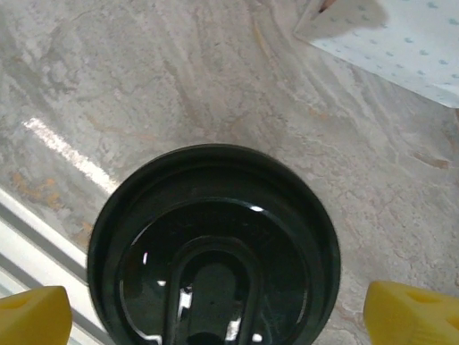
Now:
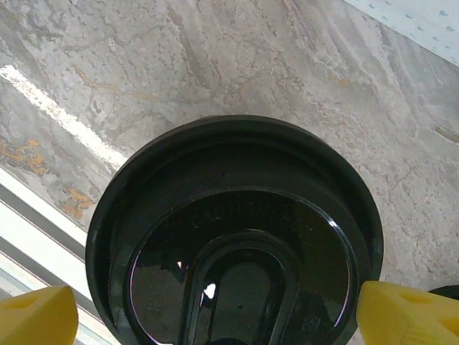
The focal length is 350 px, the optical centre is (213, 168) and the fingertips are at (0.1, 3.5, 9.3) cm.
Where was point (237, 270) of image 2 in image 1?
[208, 269]
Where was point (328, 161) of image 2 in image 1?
[285, 179]
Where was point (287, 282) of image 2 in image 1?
[250, 282]
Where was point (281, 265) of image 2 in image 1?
[244, 265]
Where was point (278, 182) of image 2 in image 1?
[238, 195]
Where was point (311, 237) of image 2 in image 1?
[267, 240]
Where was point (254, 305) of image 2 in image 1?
[223, 301]
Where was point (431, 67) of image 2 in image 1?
[402, 99]
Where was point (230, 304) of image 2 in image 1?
[203, 300]
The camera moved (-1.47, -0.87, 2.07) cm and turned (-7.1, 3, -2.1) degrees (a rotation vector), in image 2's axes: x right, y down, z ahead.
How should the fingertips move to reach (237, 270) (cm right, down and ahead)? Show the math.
Same point in image 1: (208, 269)
Lens distortion: small
Corrected for the turn = (208, 269) rotated by (7.1, -3, 2.1) degrees = (187, 223)
Parallax in x = 187 - 237 = -50 px
Pixels from centre = 187 - 213 = -26 px
Depth = (focal length * move right - pixels from centre * move ahead) / parallax = (350 * (-1.47) - (-26) * 2.07) / (-50) = (-514.5 - (-53.82)) / (-50) = -460.68 / (-50) = 9.2 cm
Right of the camera = (x - centre x) * depth / focal length = (237 - 213) * 9.2 / 350 = 0.6 cm
Down from the camera = (y - centre y) * depth / focal length = (270 - 168) * 9.2 / 350 = 2.7 cm
Offset = (right, down, depth) - fingertips = (0.6, 2.7, 9.2) - (0.1, 3.5, 9.3) = (0.5, -0.8, -0.1) cm
Would the fingertips close on that exact spot? yes
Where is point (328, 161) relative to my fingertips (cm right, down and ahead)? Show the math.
Same point in image 1: (285, 179)
Lens distortion: small
Corrected for the turn = (285, 179) rotated by (7.1, -3, 2.1) degrees = (267, 138)
Parallax in x = 267 - 328 = -61 px
Pixels from centre = 267 - 213 = 54 px
Depth = (focal length * move right - pixels from centre * move ahead) / parallax = (350 * (-1.47) - 54 * 2.07) / (-61) = (-514.5 - 111.78) / (-61) = -626.28 / (-61) = 10.3 cm
Right of the camera = (x - centre x) * depth / focal length = (328 - 213) * 10.3 / 350 = 3.4 cm
Down from the camera = (y - centre y) * depth / focal length = (161 - 168) * 10.3 / 350 = -0.2 cm
Offset = (right, down, depth) - fingertips = (3.4, -0.2, 10.3) - (0.1, 3.5, 9.3) = (3.3, -3.7, 1.0) cm
Would the fingertips close on that exact spot? no
